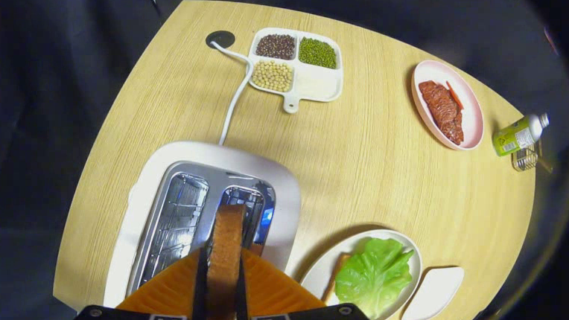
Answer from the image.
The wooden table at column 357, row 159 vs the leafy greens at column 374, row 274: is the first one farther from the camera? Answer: yes
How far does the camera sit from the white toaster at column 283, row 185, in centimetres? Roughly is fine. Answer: approximately 17 cm
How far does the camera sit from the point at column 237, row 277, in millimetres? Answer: approximately 104 mm
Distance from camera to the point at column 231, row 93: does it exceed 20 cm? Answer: yes
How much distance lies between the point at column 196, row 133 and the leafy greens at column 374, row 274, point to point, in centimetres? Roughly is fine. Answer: approximately 35 cm
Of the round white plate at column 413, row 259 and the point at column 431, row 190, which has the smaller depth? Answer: the round white plate at column 413, row 259
